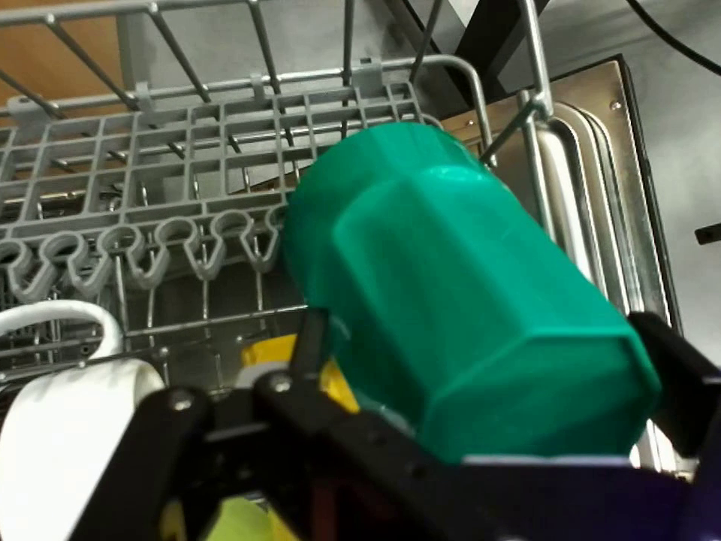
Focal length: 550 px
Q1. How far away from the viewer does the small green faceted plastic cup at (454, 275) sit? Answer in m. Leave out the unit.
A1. 0.139

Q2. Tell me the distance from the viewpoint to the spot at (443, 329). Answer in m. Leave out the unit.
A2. 0.133

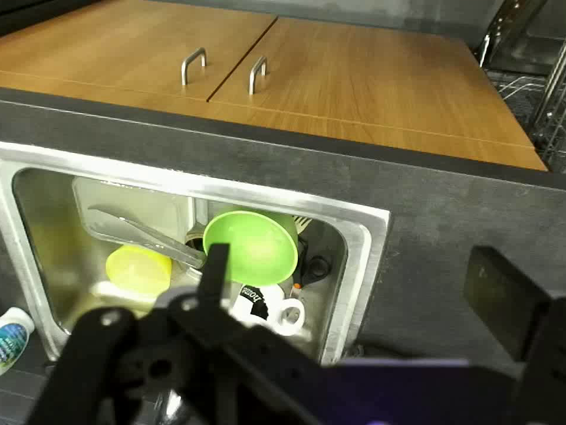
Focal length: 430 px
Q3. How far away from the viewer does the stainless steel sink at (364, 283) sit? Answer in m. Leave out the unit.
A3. 0.570

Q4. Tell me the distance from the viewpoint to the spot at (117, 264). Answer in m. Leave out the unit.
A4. 0.776

